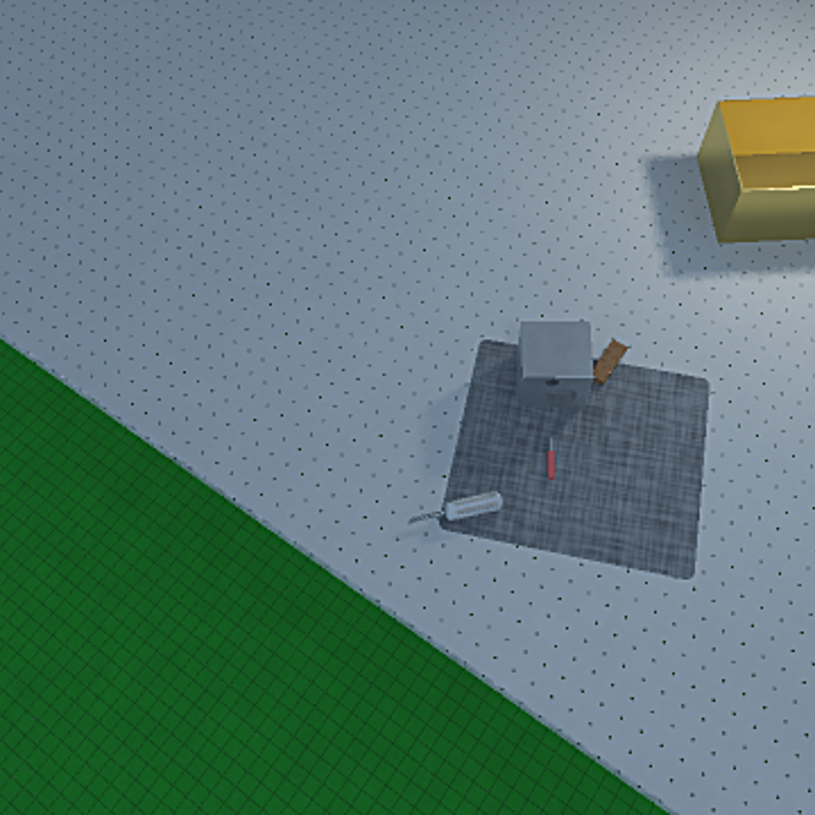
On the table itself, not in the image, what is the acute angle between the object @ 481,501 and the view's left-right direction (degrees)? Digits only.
13
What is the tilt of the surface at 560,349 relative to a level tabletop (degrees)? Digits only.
0
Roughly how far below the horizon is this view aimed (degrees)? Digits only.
63
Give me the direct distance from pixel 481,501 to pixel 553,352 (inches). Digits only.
6.8
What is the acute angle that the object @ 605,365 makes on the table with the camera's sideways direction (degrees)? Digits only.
55
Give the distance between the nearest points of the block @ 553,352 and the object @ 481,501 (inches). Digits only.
4.3
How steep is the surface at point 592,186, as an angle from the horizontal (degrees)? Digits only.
0
